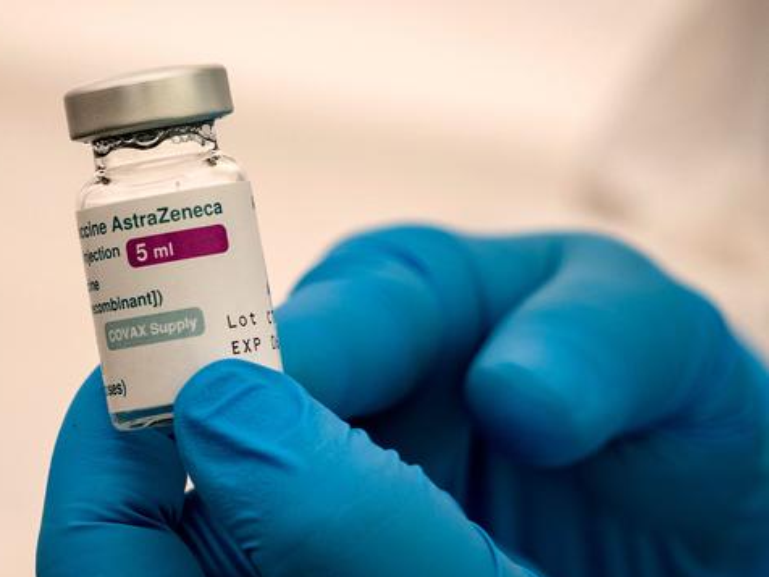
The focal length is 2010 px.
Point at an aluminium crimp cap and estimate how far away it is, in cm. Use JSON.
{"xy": [147, 101], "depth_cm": 24.8}
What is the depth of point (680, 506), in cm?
35.8
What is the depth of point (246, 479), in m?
0.26
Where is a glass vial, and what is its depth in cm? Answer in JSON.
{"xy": [165, 238], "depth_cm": 24.7}
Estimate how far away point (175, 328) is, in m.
0.25
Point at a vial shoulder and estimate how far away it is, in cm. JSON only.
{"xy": [159, 181], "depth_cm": 25.3}
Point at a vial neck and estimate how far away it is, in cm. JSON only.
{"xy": [154, 149], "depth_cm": 26.2}
